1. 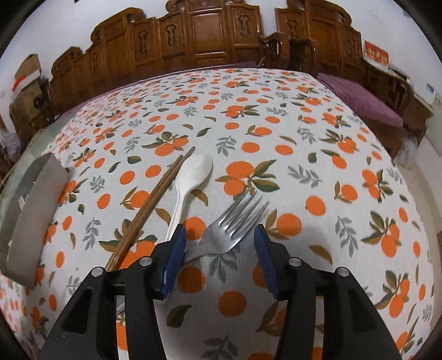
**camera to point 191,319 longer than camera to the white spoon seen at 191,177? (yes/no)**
No

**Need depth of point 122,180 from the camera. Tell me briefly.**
Roughly 17.9 cm from the viewpoint.

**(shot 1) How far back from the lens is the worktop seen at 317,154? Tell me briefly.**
It's 17.6 cm away.

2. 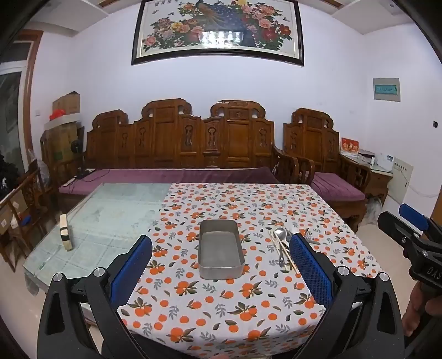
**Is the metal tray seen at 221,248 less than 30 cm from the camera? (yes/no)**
No

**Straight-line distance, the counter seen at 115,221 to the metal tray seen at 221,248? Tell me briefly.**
I get 46.5 cm.

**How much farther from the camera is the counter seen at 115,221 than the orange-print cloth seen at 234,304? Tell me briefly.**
by 28.3 cm

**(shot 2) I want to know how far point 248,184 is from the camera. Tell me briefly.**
Estimated at 97.4 cm.

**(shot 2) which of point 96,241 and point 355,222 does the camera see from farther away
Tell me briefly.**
Point 355,222 is further.

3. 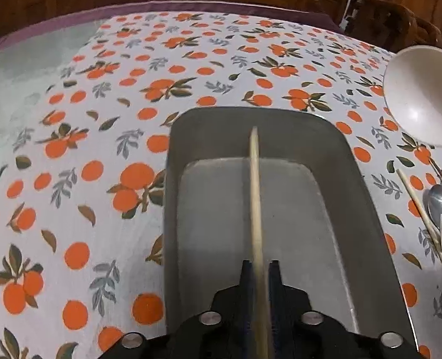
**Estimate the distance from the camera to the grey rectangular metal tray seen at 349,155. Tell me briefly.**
16.1 cm or so.

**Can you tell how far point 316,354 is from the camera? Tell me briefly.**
It's 5.8 cm away.

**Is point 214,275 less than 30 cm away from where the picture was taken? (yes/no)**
Yes

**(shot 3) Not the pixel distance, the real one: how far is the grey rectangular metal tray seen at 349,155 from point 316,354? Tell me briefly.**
The distance is about 13.8 cm.

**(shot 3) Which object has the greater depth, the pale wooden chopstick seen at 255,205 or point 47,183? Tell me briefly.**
Point 47,183 lies farther out.

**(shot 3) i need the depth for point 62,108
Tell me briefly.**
Its depth is about 25.1 cm.

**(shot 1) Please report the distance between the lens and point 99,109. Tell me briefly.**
It's 38.0 cm away.

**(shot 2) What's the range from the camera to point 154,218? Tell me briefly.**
I'd say 65.6 cm.

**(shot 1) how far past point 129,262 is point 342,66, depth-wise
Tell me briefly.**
Estimated 62.0 cm.

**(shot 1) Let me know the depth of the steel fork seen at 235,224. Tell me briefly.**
13.4 cm or so.

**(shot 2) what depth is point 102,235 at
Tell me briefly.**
Looks like 52.5 cm.

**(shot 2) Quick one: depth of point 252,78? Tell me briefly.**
It's about 138.0 cm away.

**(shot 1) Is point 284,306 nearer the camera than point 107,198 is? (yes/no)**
Yes

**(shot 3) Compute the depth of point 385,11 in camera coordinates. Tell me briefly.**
Around 58.9 cm.

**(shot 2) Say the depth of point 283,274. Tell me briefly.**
I'd estimate 41.6 cm.

